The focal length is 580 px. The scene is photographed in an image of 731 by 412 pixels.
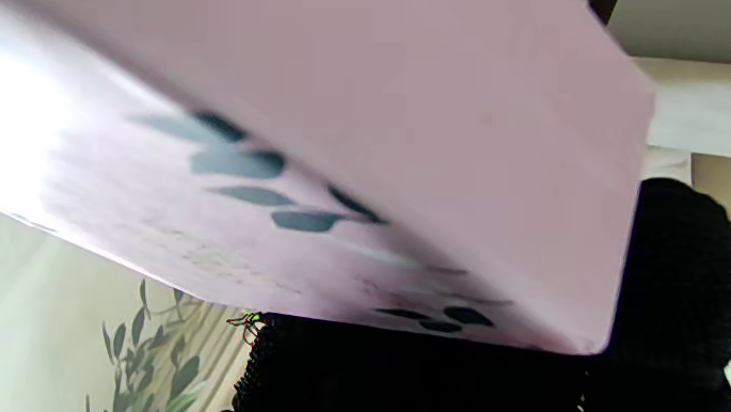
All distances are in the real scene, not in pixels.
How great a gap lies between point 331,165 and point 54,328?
36.83 inches

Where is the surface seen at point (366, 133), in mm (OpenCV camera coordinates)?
(0, -8, 62)

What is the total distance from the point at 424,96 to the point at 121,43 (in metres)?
0.033

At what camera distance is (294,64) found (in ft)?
0.185

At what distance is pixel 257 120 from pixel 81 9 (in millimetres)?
18

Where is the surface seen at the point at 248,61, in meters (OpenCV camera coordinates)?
(-0.011, -0.013, 0.054)

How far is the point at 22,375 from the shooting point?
846 mm

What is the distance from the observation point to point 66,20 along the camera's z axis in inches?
1.77

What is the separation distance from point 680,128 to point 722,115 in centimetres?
2.8

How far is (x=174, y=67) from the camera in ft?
0.164

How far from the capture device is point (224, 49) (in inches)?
2.05

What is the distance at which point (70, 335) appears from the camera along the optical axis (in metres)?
0.836

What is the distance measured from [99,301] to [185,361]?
19.0cm

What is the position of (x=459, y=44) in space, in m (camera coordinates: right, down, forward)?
(0.011, -0.019, 0.069)

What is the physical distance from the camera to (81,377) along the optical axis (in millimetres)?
808

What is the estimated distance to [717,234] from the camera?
0.332 ft

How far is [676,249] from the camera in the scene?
9.9cm
